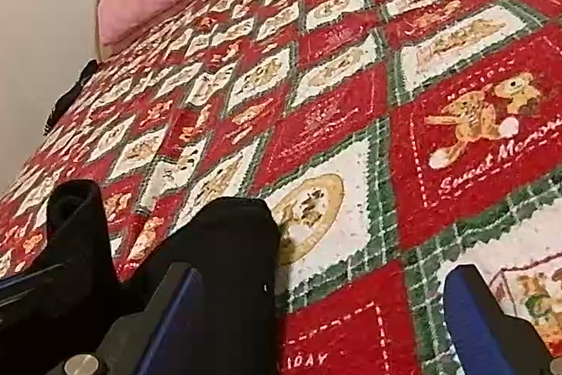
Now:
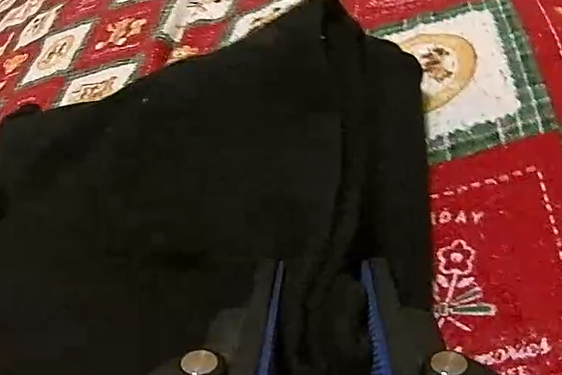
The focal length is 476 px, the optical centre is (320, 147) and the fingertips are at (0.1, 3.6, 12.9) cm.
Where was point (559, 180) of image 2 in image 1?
[395, 312]
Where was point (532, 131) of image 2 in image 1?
[376, 264]
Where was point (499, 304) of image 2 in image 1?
out of view
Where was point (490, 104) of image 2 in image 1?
[345, 243]
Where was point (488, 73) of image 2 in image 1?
[349, 209]
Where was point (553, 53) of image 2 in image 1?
[409, 172]
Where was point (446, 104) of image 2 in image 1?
[311, 250]
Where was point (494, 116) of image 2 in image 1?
[346, 255]
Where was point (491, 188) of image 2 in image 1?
[336, 329]
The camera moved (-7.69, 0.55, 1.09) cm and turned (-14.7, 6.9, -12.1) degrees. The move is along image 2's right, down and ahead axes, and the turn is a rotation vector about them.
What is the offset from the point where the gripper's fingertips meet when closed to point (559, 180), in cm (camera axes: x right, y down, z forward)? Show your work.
Same point in image 1: (395, 312)
Lens distortion: too large to triangulate
Depth by eye: about 13.7 cm
Right of the camera: about 7.6 cm
Down from the camera: about 1.0 cm
Offset = (right, down, depth) - fingertips = (7.6, 1.0, 13.7) - (0.1, 3.6, 12.9) = (7.5, -2.6, 0.8) cm
Between the fingers? no
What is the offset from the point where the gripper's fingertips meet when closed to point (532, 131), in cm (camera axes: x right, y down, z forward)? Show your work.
Same point in image 1: (376, 264)
Lens distortion: large, but it has little effect on this depth
Corrected for the turn = (376, 264) rotated by (14.7, -6.9, 12.1) degrees = (306, 143)
Disparity in x = 306 - 532 = -226 px
Pixels from centre = 306 - 320 = -14 px
Depth = (focal length * move right - pixels from centre * move ahead) / disparity = (476 * (-7.69) - (-14) * 1.09) / (-226) = (-3660.44 - (-15.26)) / (-226) = -3645.18 / (-226) = 16.1 cm
Right of the camera: about 7.7 cm
Down from the camera: about -0.6 cm
Offset = (right, down, depth) - fingertips = (7.7, -0.6, 16.1) - (0.1, 3.6, 12.9) = (7.6, -4.2, 3.2) cm
Between the fingers? no
